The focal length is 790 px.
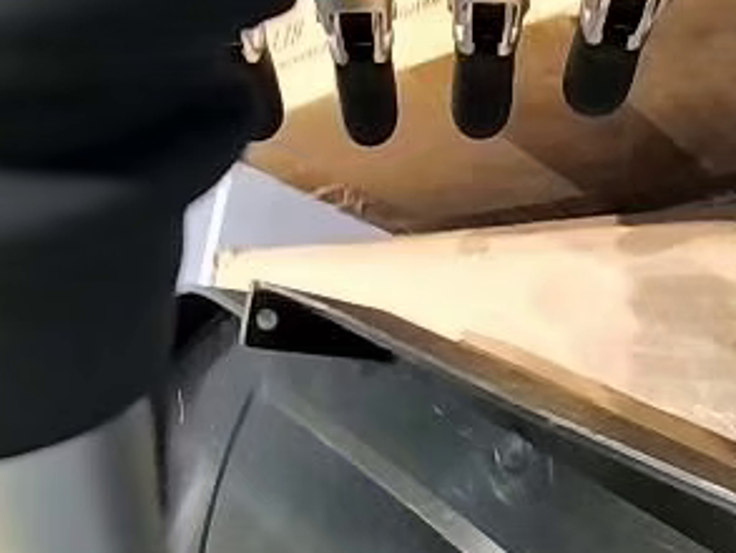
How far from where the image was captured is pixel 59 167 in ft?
0.176

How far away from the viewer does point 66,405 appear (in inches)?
2.48

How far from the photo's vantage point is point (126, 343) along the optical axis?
0.064 metres

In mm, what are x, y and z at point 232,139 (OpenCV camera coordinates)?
(-11, -11, 64)

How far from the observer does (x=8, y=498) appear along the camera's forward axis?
6.6 centimetres

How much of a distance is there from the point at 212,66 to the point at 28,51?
0.048 ft

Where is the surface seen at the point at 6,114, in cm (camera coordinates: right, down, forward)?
(-2.2, -1.0, 5.0)

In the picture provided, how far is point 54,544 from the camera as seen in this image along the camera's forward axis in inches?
2.75

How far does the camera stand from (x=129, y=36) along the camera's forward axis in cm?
5.2

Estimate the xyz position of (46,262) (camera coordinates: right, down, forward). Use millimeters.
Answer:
(-21, -1, 55)

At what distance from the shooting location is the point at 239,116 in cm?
6.4

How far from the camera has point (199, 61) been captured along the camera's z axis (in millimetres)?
58

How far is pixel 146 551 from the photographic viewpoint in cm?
7.7
